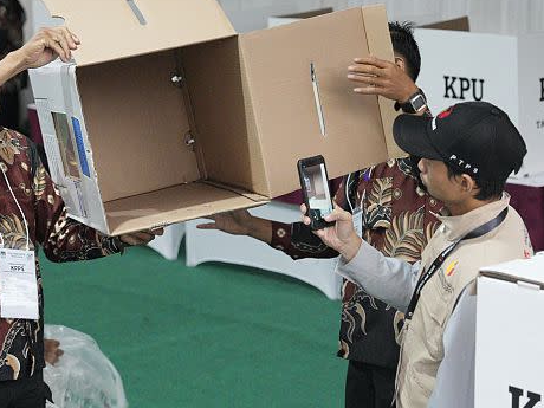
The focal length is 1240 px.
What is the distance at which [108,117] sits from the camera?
8.08ft

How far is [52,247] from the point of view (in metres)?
2.61

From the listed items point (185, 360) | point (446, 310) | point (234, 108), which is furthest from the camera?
point (185, 360)

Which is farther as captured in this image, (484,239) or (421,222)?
(421,222)

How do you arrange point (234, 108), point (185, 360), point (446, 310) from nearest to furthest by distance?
1. point (446, 310)
2. point (234, 108)
3. point (185, 360)

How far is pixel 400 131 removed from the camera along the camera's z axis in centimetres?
215

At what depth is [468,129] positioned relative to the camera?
2027 millimetres

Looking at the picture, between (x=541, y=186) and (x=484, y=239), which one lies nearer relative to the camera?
(x=484, y=239)

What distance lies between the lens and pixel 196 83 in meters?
2.48

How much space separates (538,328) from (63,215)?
132 cm

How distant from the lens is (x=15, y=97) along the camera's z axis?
836cm

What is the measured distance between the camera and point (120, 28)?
2.17 metres

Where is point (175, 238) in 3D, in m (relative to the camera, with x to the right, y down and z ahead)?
(-0.49, 0.17, 6.32)

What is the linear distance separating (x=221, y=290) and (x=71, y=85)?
12.3 feet

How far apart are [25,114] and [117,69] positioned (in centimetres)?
702

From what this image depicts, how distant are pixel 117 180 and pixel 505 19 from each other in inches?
189

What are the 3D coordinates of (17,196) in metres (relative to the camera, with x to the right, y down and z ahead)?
(-0.51, -0.01, 2.49)

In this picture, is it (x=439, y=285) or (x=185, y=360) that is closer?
(x=439, y=285)

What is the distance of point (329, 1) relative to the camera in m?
7.90

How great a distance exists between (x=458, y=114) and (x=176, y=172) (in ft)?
2.44

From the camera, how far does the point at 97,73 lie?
96.1 inches

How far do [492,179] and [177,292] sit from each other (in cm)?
386

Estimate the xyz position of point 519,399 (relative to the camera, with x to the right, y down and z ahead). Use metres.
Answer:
(0.31, 0.24, 1.54)
